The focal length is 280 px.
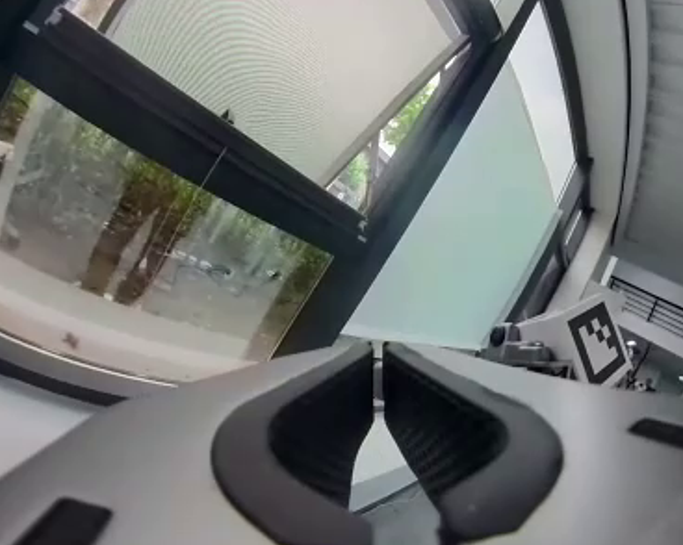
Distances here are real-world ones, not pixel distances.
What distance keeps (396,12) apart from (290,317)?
102.7 centimetres

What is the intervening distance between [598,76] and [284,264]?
6.450 ft

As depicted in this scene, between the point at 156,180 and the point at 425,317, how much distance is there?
1.19 m

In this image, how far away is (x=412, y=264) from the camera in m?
1.06

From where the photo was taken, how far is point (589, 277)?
2204mm

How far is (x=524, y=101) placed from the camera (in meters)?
0.97

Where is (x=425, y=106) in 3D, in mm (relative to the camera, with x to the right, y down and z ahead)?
(263, -520, 752)

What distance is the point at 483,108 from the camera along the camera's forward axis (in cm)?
86.9

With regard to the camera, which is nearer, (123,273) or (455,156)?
(123,273)

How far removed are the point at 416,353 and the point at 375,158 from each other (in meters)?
0.81

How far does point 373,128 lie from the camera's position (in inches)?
33.06

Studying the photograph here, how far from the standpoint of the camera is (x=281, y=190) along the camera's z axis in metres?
0.56

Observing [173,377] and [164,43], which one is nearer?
[164,43]

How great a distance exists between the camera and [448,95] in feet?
2.20

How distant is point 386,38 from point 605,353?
913mm

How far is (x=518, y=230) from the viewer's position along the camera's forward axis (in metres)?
1.49

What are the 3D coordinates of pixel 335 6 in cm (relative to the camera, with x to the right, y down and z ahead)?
(-3.9, -71.1, 54.7)

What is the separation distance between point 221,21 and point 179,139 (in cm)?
40.6

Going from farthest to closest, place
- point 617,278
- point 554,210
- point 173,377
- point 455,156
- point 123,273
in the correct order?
1. point 617,278
2. point 554,210
3. point 455,156
4. point 173,377
5. point 123,273

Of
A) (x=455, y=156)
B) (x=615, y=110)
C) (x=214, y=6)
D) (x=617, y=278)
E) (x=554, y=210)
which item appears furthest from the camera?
(x=617, y=278)

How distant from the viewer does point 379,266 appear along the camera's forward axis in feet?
2.59

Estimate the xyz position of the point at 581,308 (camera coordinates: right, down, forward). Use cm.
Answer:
(16.3, 3.3, 15.7)

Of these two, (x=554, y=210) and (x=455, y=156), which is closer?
(x=455, y=156)
